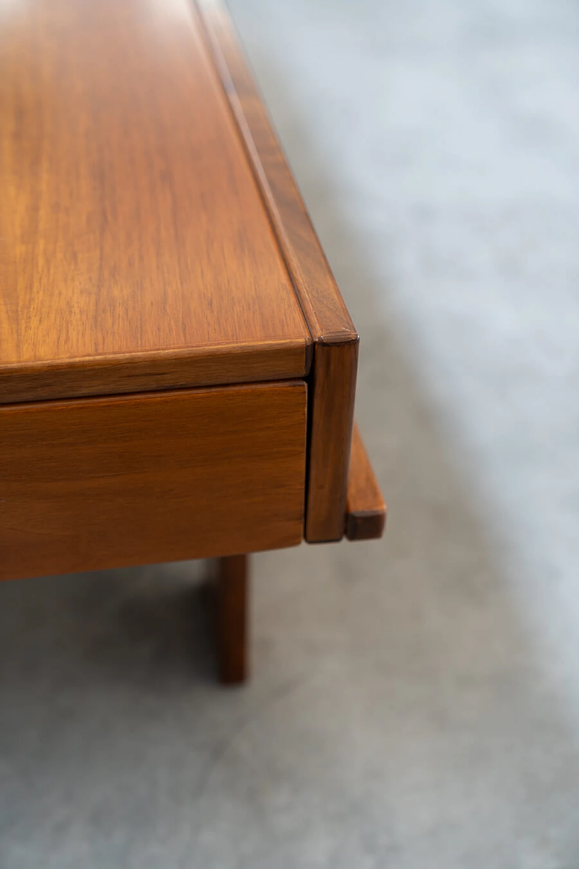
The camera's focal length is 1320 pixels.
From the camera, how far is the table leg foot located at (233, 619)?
154.0 cm.
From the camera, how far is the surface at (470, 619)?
169.2 cm.
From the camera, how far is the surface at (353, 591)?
173.2 cm.
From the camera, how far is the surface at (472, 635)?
167.3 cm.
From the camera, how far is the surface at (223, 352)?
110.2 cm.
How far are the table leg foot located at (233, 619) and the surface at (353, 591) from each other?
24.4 cm.
